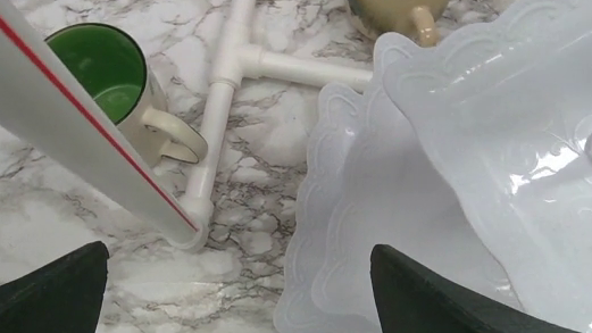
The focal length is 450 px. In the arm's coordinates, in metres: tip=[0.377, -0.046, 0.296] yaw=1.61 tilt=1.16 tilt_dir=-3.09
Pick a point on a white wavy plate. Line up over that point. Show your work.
White wavy plate: pixel (506, 103)
Going straight down, the gripper lands at: (258, 300)
Offset right in the picture ≈ 0.109 m
Offset up in the picture ≈ 0.064 m
Picture right, in the arm's axes = (cos(yaw), sin(yaw)) = (cos(1.61), sin(1.61)) = (-0.039, 0.999)
Picture up, in the arm's axes = (-sin(yaw), cos(yaw)) = (-0.999, -0.039)
Move = offset right × picture right + offset up × picture up = 0.109 × (-0.039, 0.999) + 0.064 × (-0.999, -0.039) = (-0.068, 0.106) m
Target = tip + move = (0.377, -0.046) + (-0.068, 0.106) = (0.309, 0.060) m
Distance to move = √((-0.068)² + 0.106²) = 0.126 m
Lined up before the move (within 0.02 m)? 0.126 ≥ 0.02, so no
